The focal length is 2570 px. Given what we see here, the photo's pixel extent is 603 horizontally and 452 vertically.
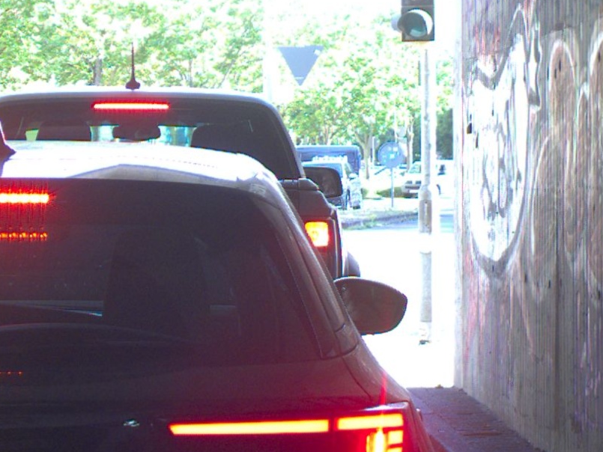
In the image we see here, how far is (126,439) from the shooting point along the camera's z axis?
169 inches

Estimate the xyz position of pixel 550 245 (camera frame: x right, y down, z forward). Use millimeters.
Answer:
(1237, 94, 12825)

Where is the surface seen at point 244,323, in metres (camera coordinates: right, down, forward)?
(-0.11, 0.18, 4.76)

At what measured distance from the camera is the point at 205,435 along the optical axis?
441 centimetres

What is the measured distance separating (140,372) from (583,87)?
7619 millimetres

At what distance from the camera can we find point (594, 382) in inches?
455

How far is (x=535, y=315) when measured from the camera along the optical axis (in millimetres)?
13397

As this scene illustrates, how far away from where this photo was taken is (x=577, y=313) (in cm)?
1202

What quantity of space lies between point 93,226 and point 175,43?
7320 centimetres

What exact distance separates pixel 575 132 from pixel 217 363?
25.5ft

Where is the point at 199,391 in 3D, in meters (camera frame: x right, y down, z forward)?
(-0.18, 0.29, 4.47)

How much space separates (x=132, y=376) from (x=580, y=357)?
7.72m

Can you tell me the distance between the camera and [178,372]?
176 inches

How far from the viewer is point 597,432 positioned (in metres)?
11.5

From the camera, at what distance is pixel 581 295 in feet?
39.1

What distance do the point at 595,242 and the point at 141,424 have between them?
7.45m

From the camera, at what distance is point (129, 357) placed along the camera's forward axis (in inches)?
175
